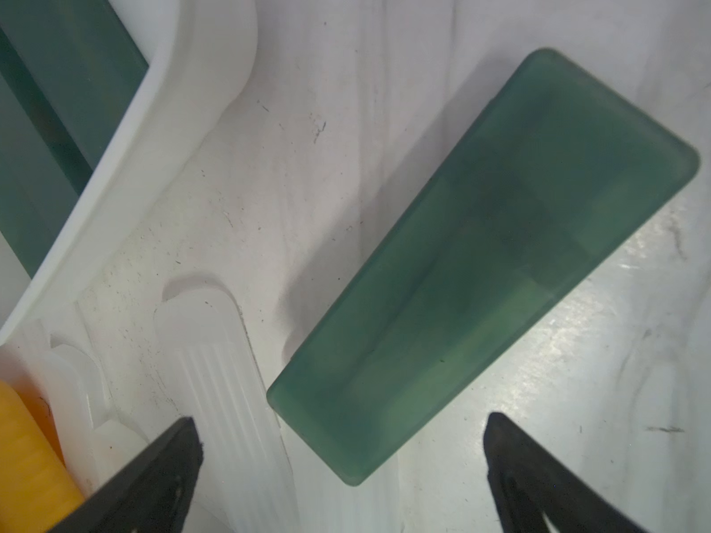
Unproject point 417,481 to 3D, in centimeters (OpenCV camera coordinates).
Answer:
(4.2, 13.8, 21.2)

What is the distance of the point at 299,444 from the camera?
0.238 m

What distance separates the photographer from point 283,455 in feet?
0.815

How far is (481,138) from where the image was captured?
12.0 centimetres

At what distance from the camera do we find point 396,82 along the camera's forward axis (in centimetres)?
14.9

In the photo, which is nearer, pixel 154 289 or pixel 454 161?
pixel 454 161

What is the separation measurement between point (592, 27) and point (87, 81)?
0.890ft

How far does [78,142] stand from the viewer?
7.68 inches

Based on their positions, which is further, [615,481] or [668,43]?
[615,481]

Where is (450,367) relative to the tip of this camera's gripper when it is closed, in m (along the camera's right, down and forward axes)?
(0.049, -0.005, 0.046)

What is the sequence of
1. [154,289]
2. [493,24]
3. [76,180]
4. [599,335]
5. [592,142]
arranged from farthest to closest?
[154,289] → [76,180] → [599,335] → [493,24] → [592,142]

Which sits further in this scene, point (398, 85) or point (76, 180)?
point (76, 180)

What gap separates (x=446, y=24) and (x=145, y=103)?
13.5cm

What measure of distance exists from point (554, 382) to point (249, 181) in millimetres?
206

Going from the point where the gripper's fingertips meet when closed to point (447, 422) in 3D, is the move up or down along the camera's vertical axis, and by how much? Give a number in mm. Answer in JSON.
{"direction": "down", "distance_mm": 41}

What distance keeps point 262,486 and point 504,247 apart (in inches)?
10.95

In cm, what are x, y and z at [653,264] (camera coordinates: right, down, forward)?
(12.8, -0.1, 13.7)

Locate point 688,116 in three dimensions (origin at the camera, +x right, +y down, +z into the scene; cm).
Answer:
(12.7, -5.4, 12.2)

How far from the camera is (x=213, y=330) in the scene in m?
0.228

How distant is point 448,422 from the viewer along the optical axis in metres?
0.192

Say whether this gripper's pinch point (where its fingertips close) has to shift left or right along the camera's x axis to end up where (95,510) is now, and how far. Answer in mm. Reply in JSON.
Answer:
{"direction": "left", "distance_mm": 49}

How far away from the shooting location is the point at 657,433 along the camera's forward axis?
15.5cm

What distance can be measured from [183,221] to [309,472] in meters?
0.211

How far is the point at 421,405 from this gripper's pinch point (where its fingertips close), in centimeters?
6.5

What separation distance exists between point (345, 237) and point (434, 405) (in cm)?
9.6

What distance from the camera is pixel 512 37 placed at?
0.428 feet

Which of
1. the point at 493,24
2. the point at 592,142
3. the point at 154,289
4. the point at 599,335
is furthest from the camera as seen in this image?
the point at 154,289
